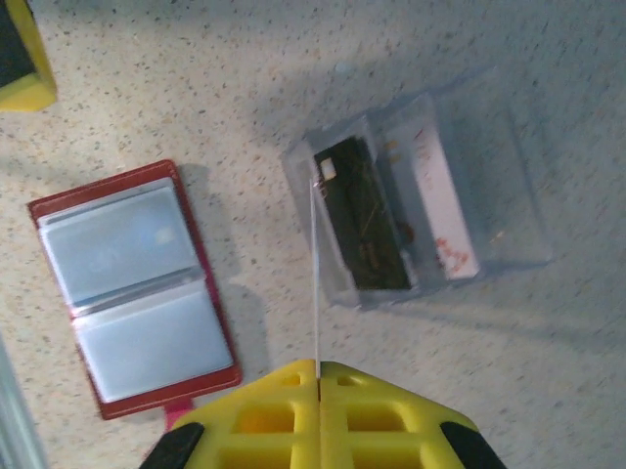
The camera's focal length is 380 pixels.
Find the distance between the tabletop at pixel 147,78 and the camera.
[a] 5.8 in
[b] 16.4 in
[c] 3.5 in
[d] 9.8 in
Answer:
d
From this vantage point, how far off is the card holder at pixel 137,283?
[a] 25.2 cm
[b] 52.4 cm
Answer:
a
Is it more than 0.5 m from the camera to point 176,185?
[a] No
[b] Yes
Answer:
a
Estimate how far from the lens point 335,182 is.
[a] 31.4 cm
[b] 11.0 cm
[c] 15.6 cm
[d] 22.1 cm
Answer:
d
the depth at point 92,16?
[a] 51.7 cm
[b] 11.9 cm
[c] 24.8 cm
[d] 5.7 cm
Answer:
c
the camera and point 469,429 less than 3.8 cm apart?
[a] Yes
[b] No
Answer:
b
